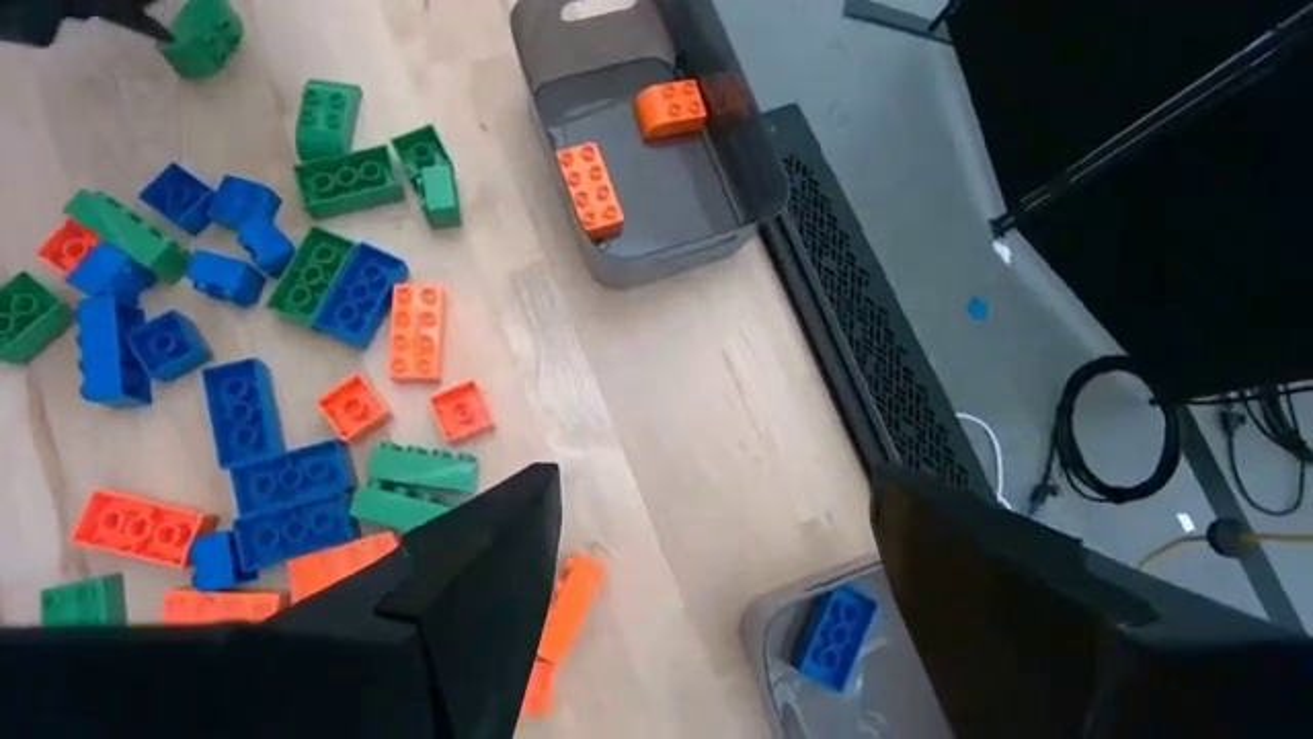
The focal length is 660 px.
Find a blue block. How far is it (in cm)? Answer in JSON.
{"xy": [831, 635], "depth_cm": 41.7}
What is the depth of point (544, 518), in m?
0.092
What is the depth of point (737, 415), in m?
0.476
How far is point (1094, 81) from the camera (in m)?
1.239
